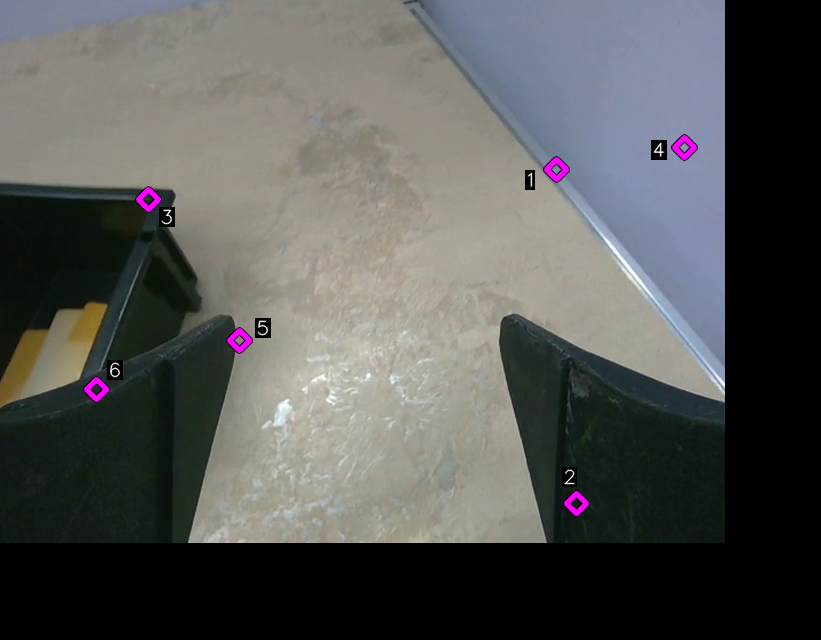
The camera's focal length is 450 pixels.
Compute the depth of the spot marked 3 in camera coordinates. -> Approximately 24.7 centimetres.
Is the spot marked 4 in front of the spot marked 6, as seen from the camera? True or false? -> False.
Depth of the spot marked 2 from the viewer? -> That's 9.5 centimetres.
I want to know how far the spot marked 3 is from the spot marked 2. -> The distance is about 24.1 centimetres.
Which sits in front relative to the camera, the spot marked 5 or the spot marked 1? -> The spot marked 5 is the nearer one.
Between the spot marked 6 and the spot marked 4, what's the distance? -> Around 34.5 centimetres, point to point.
